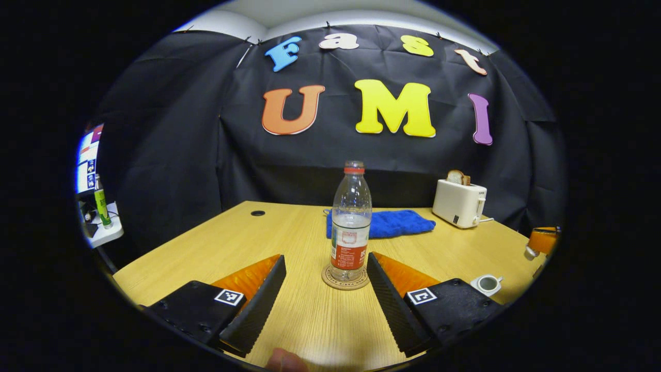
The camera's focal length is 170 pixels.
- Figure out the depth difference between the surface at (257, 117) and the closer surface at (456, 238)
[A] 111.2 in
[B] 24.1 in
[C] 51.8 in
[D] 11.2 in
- D
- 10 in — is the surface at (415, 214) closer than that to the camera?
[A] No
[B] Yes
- A
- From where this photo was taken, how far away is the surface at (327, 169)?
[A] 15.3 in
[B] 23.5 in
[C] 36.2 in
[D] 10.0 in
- B
